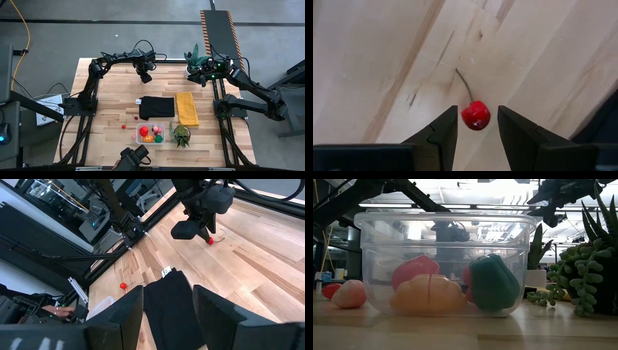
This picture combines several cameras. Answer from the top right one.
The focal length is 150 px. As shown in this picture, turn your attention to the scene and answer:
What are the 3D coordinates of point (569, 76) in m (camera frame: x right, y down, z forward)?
(0.093, -0.009, 0.139)

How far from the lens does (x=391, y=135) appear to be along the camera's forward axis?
12.7cm

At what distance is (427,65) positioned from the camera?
114 mm

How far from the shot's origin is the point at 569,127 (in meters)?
0.16

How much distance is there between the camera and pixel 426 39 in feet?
0.35

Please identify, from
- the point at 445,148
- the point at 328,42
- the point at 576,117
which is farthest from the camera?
the point at 576,117

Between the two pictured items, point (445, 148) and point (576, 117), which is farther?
point (576, 117)

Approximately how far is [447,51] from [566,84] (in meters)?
0.11

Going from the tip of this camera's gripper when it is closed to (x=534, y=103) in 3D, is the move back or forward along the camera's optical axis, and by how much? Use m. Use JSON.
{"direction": "forward", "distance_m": 0.031}

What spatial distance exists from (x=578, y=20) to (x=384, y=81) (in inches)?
6.27

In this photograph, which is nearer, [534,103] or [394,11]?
[394,11]

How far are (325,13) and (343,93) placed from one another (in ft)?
0.17

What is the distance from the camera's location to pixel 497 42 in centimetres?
11.7

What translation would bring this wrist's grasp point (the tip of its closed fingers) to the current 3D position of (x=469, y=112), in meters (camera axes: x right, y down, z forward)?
(-0.008, 0.000, 0.009)

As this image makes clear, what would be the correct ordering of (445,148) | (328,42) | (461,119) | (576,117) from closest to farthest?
(445,148)
(328,42)
(461,119)
(576,117)

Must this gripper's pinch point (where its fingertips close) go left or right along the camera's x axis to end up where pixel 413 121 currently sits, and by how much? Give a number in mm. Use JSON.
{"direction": "left", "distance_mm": 54}

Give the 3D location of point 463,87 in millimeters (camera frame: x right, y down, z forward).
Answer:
(-2, 0, 124)

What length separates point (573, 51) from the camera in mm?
131

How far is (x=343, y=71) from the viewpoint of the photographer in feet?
0.35

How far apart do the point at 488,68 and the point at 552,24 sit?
61 mm

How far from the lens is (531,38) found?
0.398ft

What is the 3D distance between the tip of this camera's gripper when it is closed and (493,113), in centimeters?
3.1

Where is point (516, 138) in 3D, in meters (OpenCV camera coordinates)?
(0.025, 0.025, 0.076)

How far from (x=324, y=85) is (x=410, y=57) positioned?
0.06 meters

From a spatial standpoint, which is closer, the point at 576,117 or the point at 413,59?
the point at 413,59

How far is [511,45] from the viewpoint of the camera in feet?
0.40

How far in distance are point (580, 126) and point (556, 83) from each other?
63 millimetres
